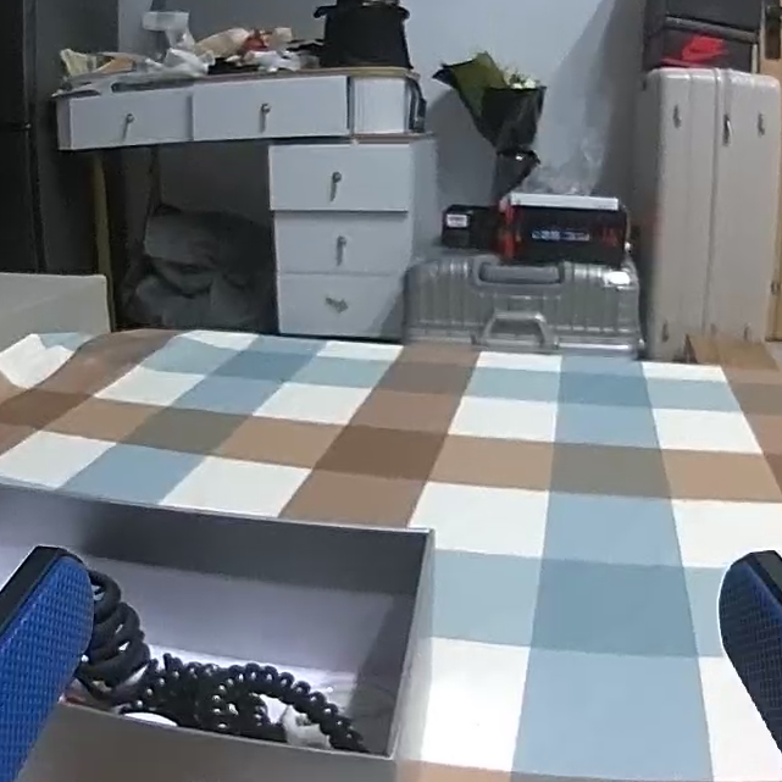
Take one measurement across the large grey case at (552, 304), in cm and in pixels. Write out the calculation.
Actual size ≈ 46.0 cm
Opposite edges: (405, 295), (639, 310)
Apparent size = √((639 − 405)² + (310 − 295)²) = 234 px
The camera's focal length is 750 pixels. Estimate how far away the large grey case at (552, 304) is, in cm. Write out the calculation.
Depth = focal length × actual size / apparent size = 750 × 46.0 / 234 = 147.4 cm
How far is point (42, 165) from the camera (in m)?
1.82
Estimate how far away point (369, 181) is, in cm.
168.7
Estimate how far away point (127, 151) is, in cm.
206.6
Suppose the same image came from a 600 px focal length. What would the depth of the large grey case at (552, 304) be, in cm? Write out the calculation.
Depth = focal length × actual size / apparent size = 600 × 46.0 / 234 = 117.9 cm
